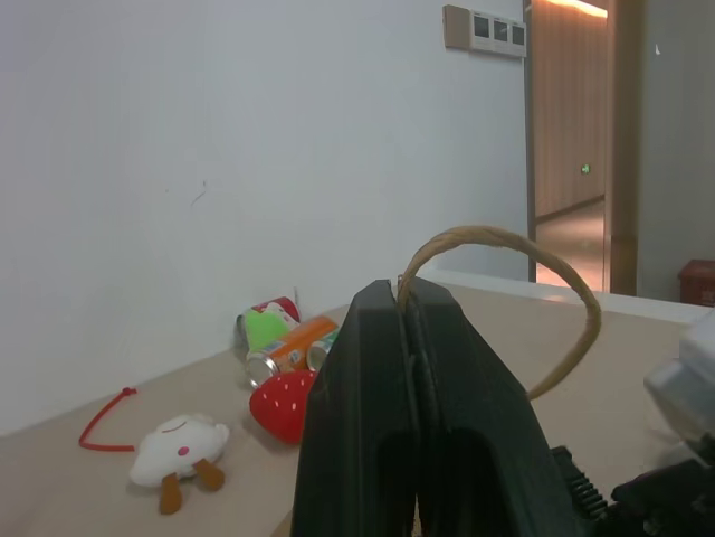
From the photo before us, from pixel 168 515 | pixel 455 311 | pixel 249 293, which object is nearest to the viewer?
pixel 455 311

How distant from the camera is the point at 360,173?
852 millimetres

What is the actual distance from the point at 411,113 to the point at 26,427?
0.828 metres

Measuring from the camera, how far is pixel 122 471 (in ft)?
1.416

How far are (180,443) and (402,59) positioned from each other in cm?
80.0

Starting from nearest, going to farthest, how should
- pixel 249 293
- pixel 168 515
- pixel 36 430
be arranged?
pixel 168 515
pixel 36 430
pixel 249 293

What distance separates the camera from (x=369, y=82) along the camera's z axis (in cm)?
84.5

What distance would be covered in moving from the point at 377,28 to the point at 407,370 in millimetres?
912

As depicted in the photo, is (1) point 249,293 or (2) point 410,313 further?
(1) point 249,293

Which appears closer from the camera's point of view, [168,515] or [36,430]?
[168,515]

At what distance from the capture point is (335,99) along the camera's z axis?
2.634ft

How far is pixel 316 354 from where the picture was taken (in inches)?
21.91

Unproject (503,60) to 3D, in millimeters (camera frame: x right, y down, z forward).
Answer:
(371, -524, 1116)

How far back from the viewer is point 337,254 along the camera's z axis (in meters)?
0.836

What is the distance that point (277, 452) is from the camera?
43.6 centimetres

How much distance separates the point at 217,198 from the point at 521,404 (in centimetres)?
67.1

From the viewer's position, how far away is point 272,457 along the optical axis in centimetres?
43.0

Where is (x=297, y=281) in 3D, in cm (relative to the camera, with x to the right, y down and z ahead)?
(-10.5, 2.5, 78.4)

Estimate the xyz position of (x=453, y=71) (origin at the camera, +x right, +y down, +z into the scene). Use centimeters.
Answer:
(21.6, -44.2, 99.2)

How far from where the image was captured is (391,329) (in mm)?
71

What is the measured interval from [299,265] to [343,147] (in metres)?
0.236

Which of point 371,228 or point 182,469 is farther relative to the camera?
point 371,228

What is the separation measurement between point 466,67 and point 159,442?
0.978 m
